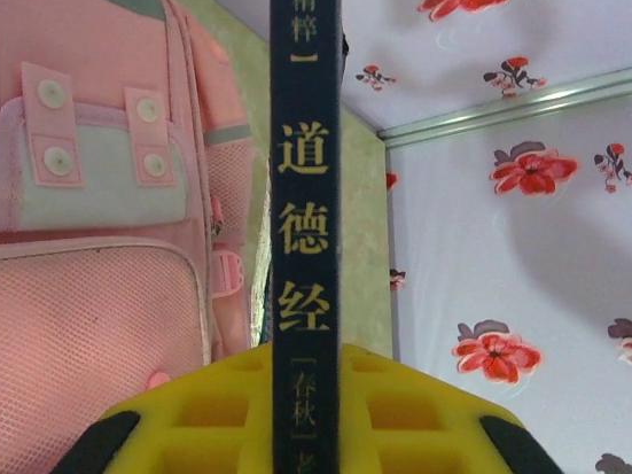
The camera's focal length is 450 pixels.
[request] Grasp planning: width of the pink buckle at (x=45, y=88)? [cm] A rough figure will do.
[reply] 2
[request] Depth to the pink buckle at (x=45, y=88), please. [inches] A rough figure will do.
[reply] 9
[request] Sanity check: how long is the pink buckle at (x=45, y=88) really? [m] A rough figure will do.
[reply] 0.06
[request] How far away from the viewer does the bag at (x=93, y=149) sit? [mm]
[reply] 233
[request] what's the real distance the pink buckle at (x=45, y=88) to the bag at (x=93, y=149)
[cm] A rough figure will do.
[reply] 4
